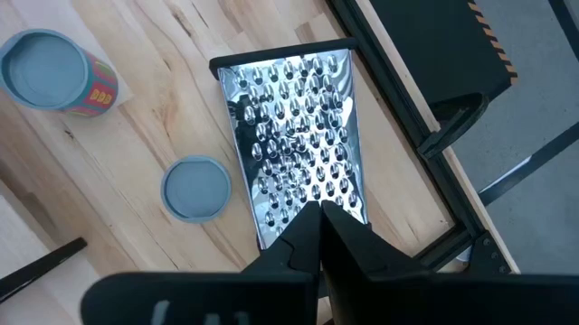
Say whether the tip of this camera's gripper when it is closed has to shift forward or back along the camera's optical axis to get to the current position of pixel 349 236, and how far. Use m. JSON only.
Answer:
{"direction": "back", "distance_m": 0.034}

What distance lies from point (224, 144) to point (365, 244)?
265 millimetres

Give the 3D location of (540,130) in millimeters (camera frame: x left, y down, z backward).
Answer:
(-1166, -161, -1380)

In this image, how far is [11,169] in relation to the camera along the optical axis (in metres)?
0.285

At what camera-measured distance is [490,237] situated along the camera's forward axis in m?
0.347

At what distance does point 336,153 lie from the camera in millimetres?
270

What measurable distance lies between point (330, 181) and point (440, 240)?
0.603 ft

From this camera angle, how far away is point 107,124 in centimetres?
29.8

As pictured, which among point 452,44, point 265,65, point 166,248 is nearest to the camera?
point 265,65

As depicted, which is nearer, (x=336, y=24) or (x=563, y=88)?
(x=336, y=24)

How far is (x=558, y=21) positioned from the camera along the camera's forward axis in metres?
1.383

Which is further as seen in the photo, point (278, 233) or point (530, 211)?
point (530, 211)

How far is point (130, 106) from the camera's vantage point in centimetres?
30.1

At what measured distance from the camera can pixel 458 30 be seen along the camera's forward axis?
4.179 ft

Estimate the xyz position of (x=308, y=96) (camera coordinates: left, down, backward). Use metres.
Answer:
(-0.014, -0.059, -0.256)

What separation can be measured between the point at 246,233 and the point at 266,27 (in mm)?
226

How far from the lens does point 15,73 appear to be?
238mm

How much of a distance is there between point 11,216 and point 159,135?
0.136 m

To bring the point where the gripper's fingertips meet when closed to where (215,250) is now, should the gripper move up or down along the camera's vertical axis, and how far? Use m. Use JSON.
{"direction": "down", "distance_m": 0.075}

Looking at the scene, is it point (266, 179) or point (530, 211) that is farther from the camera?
point (530, 211)

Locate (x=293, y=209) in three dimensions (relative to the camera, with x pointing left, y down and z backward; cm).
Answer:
(0.0, 4.1, -26.9)

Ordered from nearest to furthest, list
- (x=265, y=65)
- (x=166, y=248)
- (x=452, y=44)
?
(x=265, y=65), (x=166, y=248), (x=452, y=44)

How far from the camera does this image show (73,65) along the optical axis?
24.6 cm

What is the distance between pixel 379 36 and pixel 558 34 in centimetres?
163.5

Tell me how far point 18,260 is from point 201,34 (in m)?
0.265

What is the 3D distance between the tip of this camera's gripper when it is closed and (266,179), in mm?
155

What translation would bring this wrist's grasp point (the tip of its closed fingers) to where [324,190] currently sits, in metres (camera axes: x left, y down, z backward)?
(-0.018, 0.006, -0.164)
